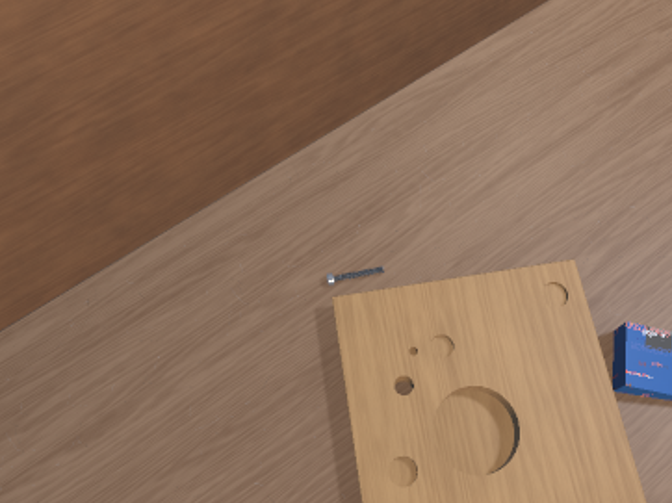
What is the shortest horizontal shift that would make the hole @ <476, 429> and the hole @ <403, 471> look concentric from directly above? 2.0 inches
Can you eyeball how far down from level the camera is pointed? 67°
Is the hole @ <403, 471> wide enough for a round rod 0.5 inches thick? yes
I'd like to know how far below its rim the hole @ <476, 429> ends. 0.6 inches
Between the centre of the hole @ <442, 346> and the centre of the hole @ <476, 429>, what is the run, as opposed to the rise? 2.1 inches
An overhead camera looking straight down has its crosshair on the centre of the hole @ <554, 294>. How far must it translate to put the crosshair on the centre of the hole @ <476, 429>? 4.0 inches
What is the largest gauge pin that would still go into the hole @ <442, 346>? 0.6 inches
